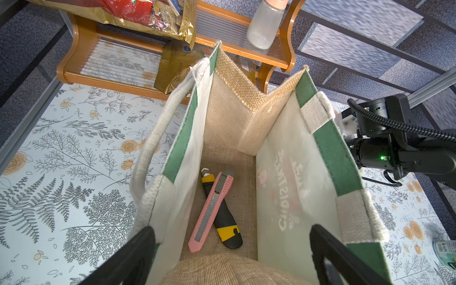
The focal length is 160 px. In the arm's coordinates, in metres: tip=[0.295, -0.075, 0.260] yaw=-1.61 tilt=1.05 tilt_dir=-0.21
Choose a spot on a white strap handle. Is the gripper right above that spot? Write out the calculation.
White strap handle: at (193, 77)
Spot straight below the gripper: (193, 241)
Error right in the image: about -0.036 m
Error up in the image: about 0.122 m
Image right, in the arm's axes = (cos(yaw), sin(yaw)) = (cos(-1.61), sin(-1.61)) = (-0.039, -0.999)
Image up, in the arm's axes = (-sin(yaw), cos(yaw)) = (0.999, -0.039)
Move = error right * image right + error up * image up = -0.036 * (-0.039, -0.999) + 0.122 * (0.999, -0.039) = (0.123, 0.031) m
Goal = tip + move = (0.295, -0.075) + (0.123, 0.031) = (0.418, -0.044) m
Distance to move = sqrt(0.123^2 + 0.031^2) = 0.127 m
Lined up (within 0.02 m)? 0.127 >= 0.02, so no
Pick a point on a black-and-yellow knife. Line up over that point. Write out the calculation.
Black-and-yellow knife: at (227, 228)
Spot straight below the gripper: (193, 241)
Error right in the image: about 0.059 m
Error up in the image: about 0.020 m
Image right, in the arm's axes = (cos(yaw), sin(yaw)) = (cos(-1.61), sin(-1.61)) = (-0.039, -0.999)
Image up, in the arm's axes = (-sin(yaw), cos(yaw)) = (0.999, -0.039)
Move = error right * image right + error up * image up = 0.059 * (-0.039, -0.999) + 0.020 * (0.999, -0.039) = (0.018, -0.060) m
Goal = tip + move = (0.295, -0.075) + (0.018, -0.060) = (0.313, -0.135) m
Distance to move = sqrt(0.018^2 + (-0.060)^2) = 0.063 m
Lined up before the move (within 0.02 m)? 0.063 >= 0.02, so no
